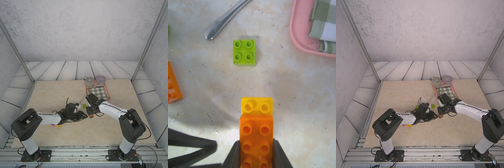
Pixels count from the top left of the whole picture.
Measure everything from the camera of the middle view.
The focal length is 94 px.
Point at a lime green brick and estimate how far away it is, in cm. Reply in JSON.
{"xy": [244, 52], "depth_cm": 13.3}
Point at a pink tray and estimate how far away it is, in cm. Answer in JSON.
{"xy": [299, 36], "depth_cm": 14.2}
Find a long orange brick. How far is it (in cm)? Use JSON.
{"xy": [256, 131], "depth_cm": 8.4}
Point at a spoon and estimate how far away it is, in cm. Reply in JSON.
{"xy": [224, 18], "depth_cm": 15.0}
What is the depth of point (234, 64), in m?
0.155
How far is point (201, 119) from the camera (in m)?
0.165
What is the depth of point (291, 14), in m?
0.142
